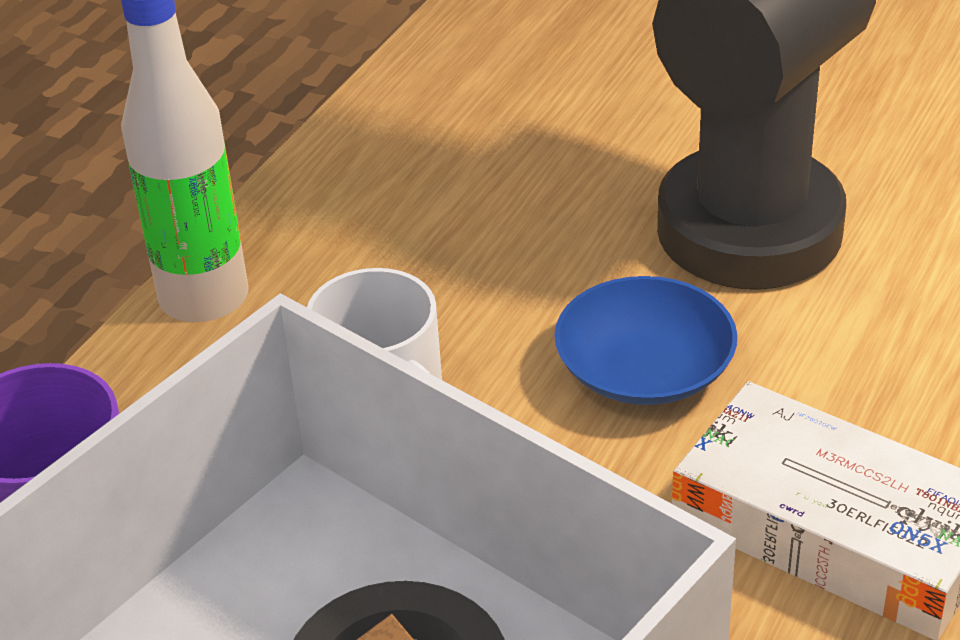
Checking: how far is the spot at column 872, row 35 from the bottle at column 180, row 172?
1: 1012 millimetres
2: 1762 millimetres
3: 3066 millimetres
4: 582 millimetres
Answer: 4
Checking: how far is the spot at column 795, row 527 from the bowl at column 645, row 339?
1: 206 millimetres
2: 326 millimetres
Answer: 1
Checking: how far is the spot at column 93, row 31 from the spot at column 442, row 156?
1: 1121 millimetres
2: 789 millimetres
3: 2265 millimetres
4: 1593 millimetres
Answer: 4
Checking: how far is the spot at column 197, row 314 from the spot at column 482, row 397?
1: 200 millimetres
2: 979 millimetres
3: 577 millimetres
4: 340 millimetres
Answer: 1
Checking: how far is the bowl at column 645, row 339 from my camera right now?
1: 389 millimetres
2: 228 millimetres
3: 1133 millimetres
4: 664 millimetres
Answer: 3
